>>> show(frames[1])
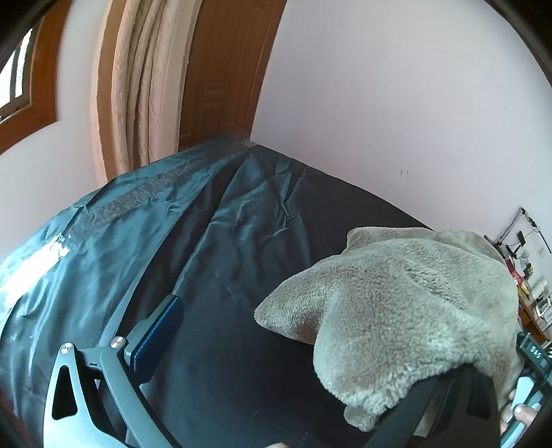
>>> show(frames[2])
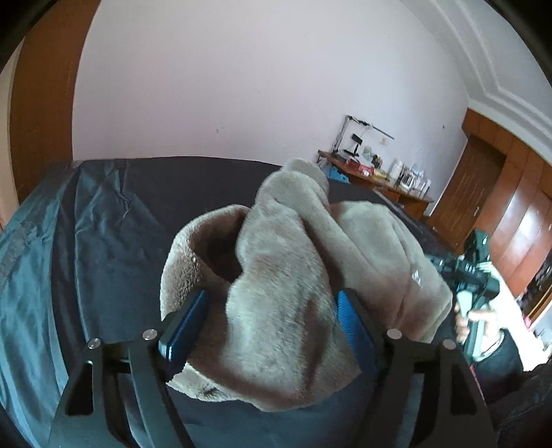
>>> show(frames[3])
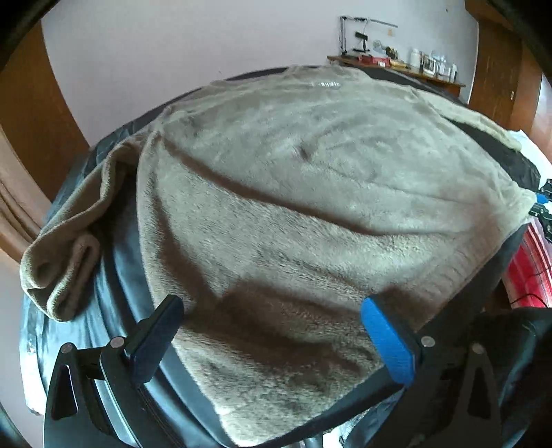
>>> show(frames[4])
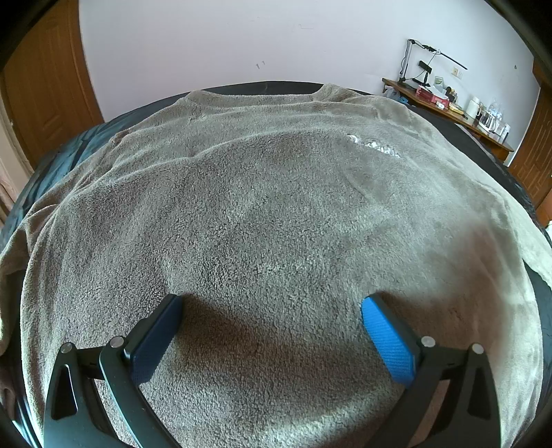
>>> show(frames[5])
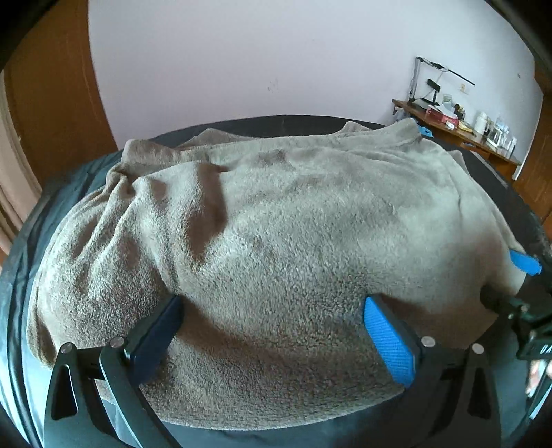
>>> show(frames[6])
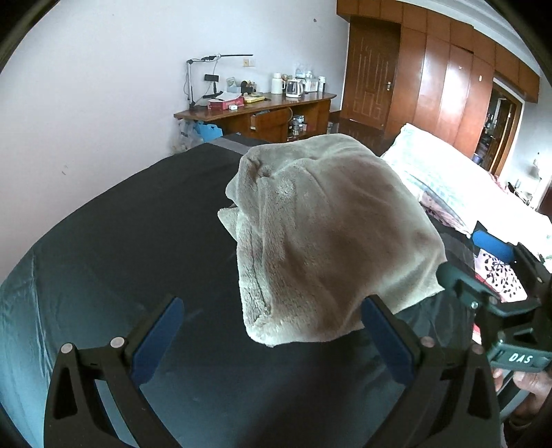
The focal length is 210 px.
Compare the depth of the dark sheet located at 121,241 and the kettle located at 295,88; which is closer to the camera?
The dark sheet, it seems.

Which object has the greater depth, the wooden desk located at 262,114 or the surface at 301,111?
It's the surface at 301,111.

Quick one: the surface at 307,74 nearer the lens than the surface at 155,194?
No

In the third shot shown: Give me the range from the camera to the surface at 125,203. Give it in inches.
It's roughly 8.7 in from the lens.

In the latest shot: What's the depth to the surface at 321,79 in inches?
90.6 in from the camera.

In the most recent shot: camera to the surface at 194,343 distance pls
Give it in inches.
The camera is 6.9 in from the surface at 194,343.

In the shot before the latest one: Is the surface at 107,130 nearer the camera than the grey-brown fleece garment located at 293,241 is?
No

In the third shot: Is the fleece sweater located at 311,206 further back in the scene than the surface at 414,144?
No

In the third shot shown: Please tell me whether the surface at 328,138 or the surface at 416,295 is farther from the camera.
The surface at 328,138 lies farther out.

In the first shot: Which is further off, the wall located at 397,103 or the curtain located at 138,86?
I think the wall.

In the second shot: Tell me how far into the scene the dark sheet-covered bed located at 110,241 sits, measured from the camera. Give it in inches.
It's 9.8 in away.

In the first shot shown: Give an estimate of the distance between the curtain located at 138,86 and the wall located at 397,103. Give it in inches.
approx 58.4 in

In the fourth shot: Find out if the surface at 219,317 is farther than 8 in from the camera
No

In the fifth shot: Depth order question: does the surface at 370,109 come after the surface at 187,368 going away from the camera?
Yes

